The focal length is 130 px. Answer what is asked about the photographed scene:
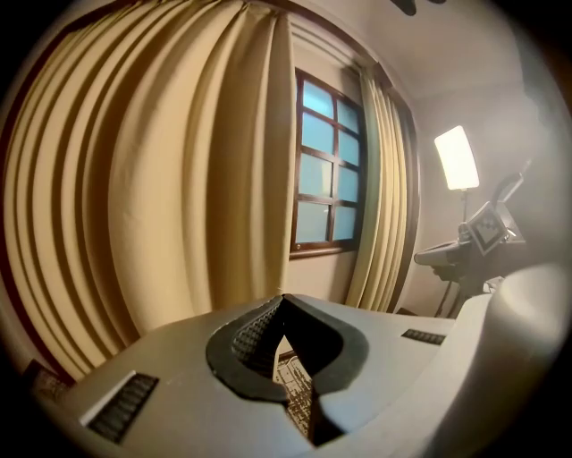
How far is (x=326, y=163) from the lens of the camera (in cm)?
74.1

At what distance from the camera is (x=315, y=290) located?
32.78 inches

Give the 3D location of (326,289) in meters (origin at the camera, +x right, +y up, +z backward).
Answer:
(0.301, -0.452, -0.877)

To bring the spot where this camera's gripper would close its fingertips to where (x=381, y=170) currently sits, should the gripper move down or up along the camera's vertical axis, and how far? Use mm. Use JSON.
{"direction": "up", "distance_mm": 396}

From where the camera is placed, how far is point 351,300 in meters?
0.892

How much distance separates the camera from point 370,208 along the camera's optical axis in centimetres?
78.8

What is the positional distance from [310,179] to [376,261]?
0.712m

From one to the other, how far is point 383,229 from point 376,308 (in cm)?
71.4

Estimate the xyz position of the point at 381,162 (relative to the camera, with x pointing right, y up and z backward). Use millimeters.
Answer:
(603, 395, -686)

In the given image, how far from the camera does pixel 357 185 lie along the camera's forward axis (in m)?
0.883

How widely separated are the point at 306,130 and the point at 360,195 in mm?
596

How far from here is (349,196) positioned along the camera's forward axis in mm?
858

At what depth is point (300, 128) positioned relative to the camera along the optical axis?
0.636 meters

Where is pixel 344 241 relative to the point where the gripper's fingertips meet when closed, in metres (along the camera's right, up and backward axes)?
(0.410, -0.053, -0.772)

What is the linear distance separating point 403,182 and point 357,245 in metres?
0.624

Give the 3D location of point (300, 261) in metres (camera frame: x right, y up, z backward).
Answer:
(0.094, -0.205, -0.746)

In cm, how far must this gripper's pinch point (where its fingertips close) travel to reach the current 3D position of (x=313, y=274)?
75.5

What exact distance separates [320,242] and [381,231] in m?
0.433

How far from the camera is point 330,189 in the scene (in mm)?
777

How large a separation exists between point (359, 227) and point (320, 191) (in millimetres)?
467

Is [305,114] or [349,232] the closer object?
[305,114]

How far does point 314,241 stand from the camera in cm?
77.8
